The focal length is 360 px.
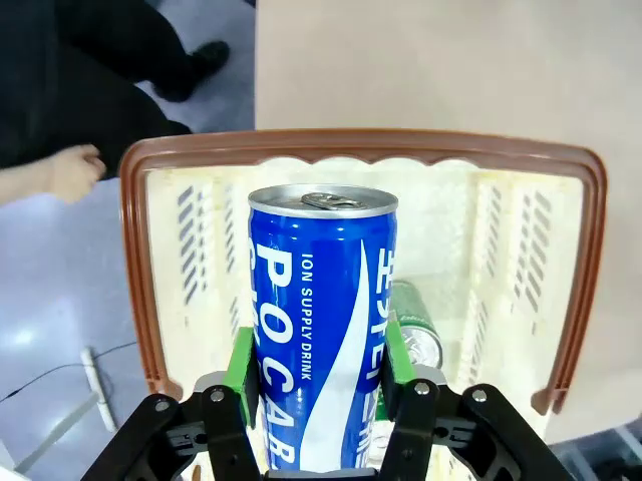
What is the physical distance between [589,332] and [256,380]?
0.44 meters

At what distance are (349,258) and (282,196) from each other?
33mm

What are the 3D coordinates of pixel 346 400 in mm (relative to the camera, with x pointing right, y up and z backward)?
(9, -54, -120)

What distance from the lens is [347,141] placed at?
15.5 centimetres

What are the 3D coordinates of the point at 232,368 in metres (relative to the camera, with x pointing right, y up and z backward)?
(-0.030, -0.041, -0.116)

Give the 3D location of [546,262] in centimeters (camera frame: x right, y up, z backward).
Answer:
(14.3, -1.0, -19.9)

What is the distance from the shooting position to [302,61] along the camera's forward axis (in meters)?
0.34

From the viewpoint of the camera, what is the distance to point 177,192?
214mm

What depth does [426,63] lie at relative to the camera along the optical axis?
325 mm

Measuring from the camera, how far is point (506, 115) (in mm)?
327

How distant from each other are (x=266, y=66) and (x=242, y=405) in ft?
1.10

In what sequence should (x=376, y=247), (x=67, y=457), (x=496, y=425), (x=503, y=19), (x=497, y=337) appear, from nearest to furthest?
(x=496, y=425) → (x=376, y=247) → (x=497, y=337) → (x=503, y=19) → (x=67, y=457)

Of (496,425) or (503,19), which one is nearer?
(496,425)

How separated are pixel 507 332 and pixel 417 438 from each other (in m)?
0.21

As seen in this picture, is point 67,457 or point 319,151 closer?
point 319,151

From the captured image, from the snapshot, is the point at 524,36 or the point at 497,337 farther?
the point at 524,36

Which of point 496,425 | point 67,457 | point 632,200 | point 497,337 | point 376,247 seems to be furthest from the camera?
point 67,457

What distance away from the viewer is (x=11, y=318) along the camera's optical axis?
1418 millimetres

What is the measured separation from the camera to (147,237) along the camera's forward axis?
7.05 inches

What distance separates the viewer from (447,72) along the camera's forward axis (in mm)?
325

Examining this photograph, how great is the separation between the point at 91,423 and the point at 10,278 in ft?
2.87

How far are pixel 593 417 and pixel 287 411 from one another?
0.53 metres

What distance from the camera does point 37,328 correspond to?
1.41 meters
